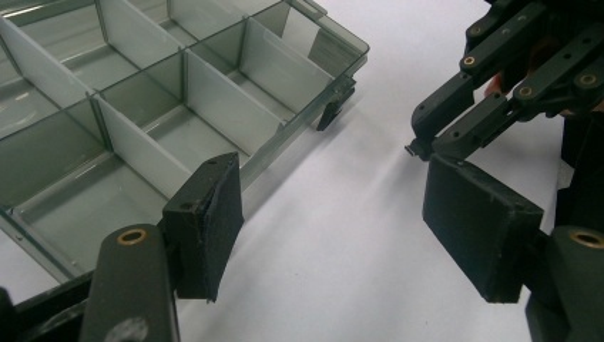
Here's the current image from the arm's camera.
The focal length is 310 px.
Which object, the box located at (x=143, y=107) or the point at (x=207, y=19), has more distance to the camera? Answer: the point at (x=207, y=19)
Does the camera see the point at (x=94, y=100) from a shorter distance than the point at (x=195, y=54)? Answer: yes
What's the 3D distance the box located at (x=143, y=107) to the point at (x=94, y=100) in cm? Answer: ~3.3 cm
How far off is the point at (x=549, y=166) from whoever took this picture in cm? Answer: ~27.3 cm
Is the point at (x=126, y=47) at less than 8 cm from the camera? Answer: no
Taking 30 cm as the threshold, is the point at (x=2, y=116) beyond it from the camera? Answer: no
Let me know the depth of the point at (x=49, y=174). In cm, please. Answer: ~13.2 cm
